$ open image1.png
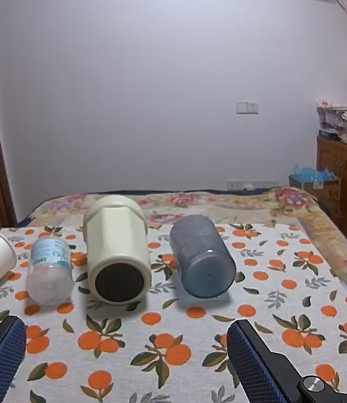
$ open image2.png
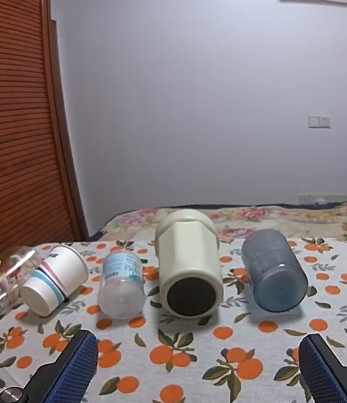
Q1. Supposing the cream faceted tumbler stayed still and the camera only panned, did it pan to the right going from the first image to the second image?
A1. no

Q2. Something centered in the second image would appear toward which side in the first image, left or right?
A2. left

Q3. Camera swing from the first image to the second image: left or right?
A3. left

